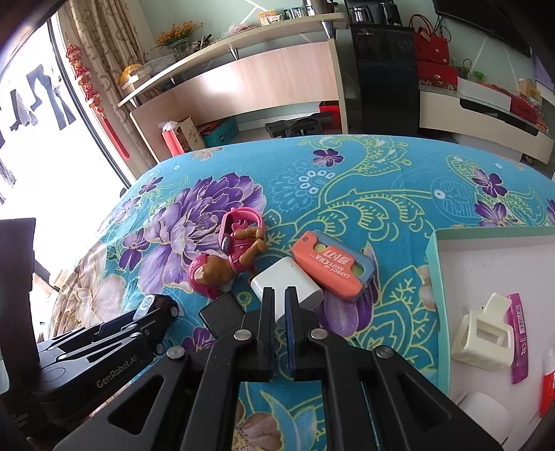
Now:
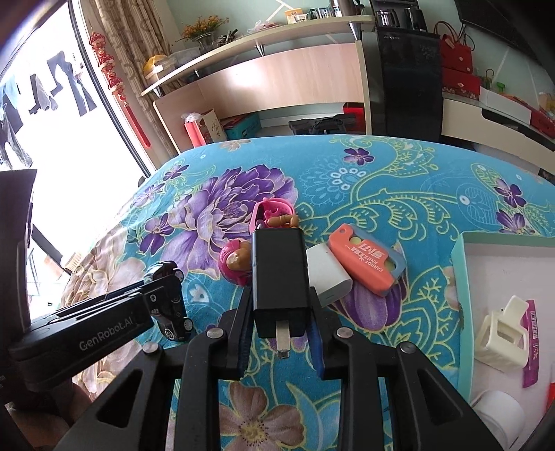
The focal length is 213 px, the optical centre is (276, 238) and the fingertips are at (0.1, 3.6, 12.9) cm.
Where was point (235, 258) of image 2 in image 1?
[201, 273]
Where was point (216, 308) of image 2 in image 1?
[191, 321]
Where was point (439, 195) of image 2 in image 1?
[412, 192]
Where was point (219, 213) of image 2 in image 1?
[191, 225]
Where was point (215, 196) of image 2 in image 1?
[187, 208]
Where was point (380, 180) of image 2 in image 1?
[349, 181]
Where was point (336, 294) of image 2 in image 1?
[309, 305]
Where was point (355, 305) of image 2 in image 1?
[324, 312]
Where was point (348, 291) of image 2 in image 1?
[320, 301]
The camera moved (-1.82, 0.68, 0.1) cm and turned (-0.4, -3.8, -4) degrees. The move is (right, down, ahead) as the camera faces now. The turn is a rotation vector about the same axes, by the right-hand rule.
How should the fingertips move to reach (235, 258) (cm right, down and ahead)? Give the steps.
In image 1: (201, 273)
Lens distortion: too large to triangulate
Depth by eye: about 16.5 cm
Right of the camera = (x - centre x) * depth / focal length = (235 - 276) * 16.5 / 213 = -3.2 cm
Down from the camera = (y - centre y) * depth / focal length = (258 - 238) * 16.5 / 213 = 1.5 cm
Offset = (right, down, depth) - fingertips = (-3.2, 1.5, 16.5) - (0.1, 3.6, 12.9) = (-3.3, -2.1, 3.6) cm
Between the fingers? no
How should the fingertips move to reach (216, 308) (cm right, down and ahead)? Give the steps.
In image 1: (191, 321)
Lens distortion: too large to triangulate
Depth by eye: about 18.0 cm
Right of the camera: about -5.4 cm
Down from the camera: about 6.3 cm
Offset = (right, down, depth) - fingertips = (-5.4, 6.3, 18.0) - (0.1, 3.6, 12.9) = (-5.5, 2.7, 5.1) cm
Between the fingers? no
